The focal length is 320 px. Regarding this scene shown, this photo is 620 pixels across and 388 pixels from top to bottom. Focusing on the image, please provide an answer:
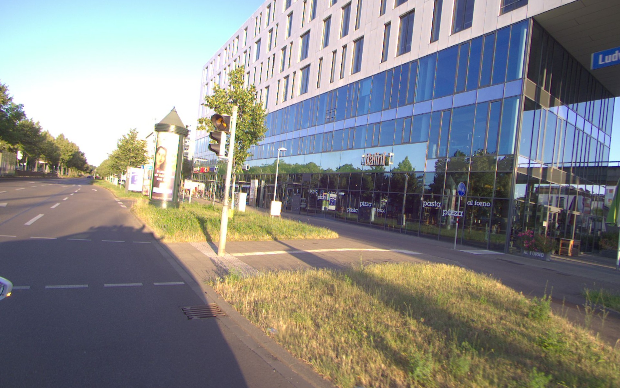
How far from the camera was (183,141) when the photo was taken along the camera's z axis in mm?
17170

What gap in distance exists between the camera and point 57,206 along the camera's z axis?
50.9ft

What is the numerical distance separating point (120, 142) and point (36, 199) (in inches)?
797

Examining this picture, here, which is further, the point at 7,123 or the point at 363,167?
the point at 7,123

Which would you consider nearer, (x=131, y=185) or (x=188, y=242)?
(x=188, y=242)

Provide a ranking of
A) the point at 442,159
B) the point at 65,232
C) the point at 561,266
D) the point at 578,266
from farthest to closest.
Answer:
the point at 442,159
the point at 578,266
the point at 561,266
the point at 65,232

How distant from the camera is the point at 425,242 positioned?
1646cm

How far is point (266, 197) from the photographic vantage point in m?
35.6

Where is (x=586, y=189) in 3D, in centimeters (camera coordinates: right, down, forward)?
(1747, -78, 2021)

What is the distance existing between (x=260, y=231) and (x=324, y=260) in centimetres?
402

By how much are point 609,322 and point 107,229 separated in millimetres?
12700

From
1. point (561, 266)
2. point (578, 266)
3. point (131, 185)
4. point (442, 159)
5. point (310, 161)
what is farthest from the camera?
point (131, 185)

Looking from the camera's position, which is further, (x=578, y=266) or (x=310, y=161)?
(x=310, y=161)

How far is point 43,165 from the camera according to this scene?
6412cm

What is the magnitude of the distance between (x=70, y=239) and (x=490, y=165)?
17.0 meters

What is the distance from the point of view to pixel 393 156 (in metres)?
21.0

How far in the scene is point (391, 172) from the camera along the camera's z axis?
2105 cm

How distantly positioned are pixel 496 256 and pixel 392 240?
4.56m

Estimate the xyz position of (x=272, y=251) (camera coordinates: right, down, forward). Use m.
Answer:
(-1.08, 1.30, 8.79)

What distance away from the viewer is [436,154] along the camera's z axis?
18.3 metres

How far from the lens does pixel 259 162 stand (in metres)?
38.5

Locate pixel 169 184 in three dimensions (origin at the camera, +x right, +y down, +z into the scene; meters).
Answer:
(-7.44, -0.93, 16.64)

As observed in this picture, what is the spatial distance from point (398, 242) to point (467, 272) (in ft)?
23.3
